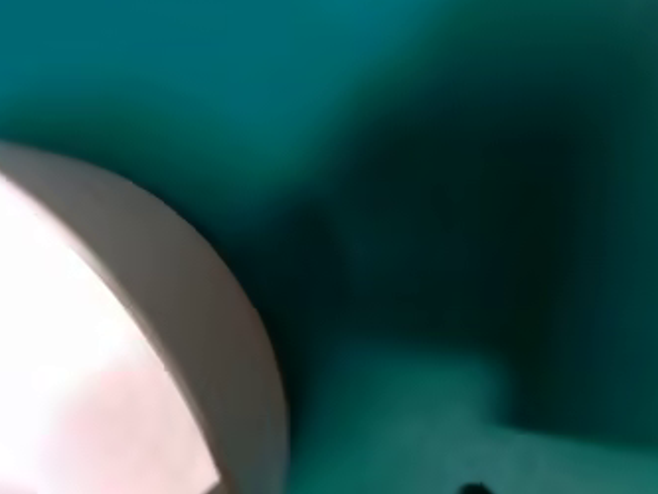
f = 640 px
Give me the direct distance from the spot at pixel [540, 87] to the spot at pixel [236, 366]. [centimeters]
6.4 cm.
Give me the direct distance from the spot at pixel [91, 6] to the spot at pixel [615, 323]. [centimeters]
11.0 cm.
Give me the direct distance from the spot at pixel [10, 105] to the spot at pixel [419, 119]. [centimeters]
8.7 cm.
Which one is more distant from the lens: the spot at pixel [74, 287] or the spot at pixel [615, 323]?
The spot at pixel [74, 287].
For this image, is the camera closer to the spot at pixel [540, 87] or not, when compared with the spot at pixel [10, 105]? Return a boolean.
True
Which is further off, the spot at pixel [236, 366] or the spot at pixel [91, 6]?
The spot at pixel [91, 6].
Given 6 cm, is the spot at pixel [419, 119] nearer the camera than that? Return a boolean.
False
